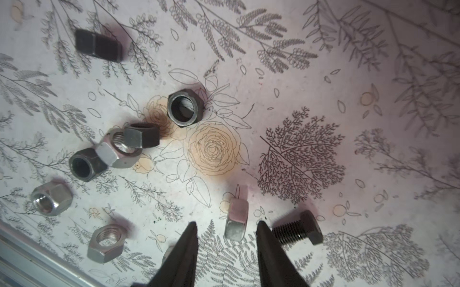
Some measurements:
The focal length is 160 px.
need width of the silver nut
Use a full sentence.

The true width of the silver nut is 1.3 centimetres.

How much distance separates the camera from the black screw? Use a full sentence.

The black screw is at a depth of 10.9 centimetres.

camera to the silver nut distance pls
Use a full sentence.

The distance from the camera to the silver nut is 10.0 centimetres.

